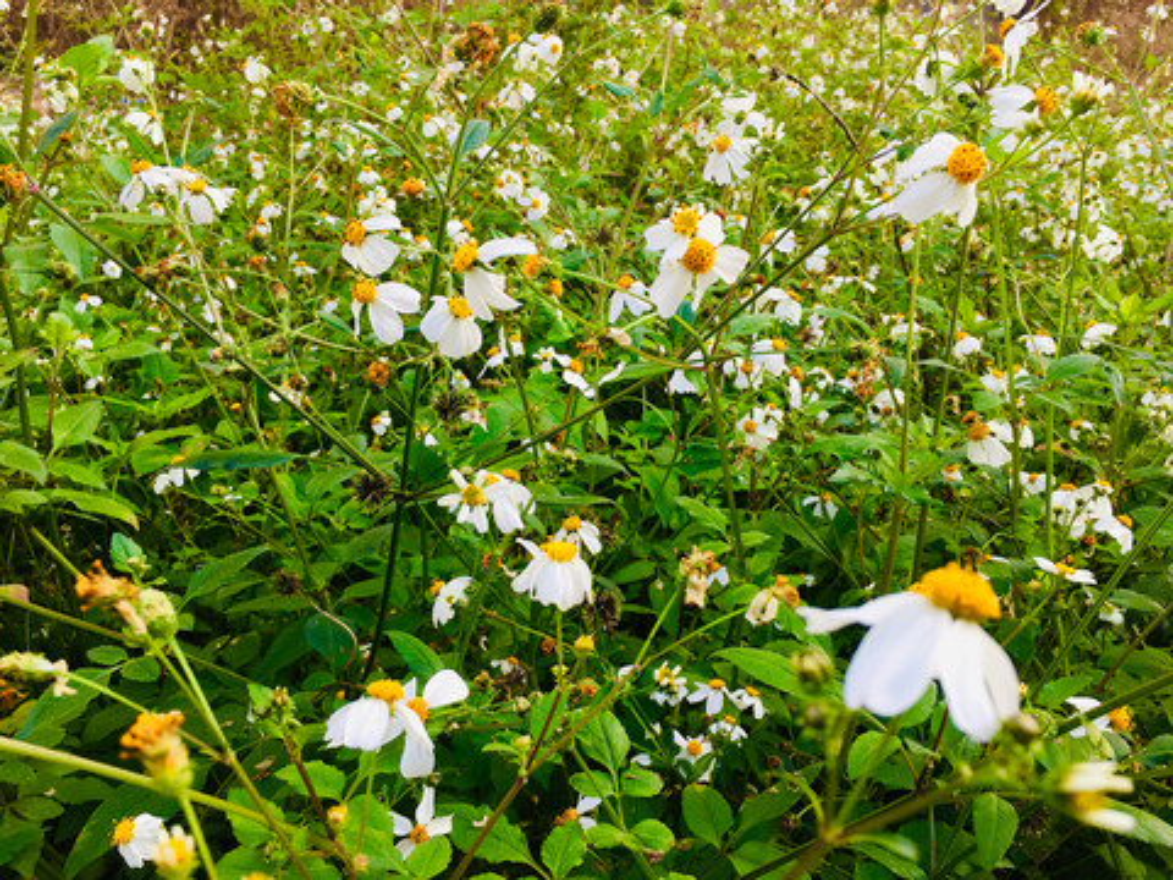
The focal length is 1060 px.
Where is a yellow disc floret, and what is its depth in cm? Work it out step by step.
Location: (959, 592)
Opposite edges: (922, 578), (1000, 609)
Span in pixels = sqrt((1000 - 922)^2 + (609 - 578)^2) = 84 px
True span ≈ 1.1 cm
Depth = focal length * true span / span in pixels = 1060 * 1.1 / 84 = 13.9 cm
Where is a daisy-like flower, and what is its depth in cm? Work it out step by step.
Location: (929, 651)
Opposite edges: (800, 609), (1017, 680)
Span in pixels = sqrt((1017 - 800)^2 + (680 - 609)^2) = 228 px
True span ≈ 2.9 cm
Depth = focal length * true span / span in pixels = 1060 * 2.9 / 228 = 13.5 cm
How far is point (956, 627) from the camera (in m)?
0.137
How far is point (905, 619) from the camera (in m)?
0.138
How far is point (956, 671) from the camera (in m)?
0.132
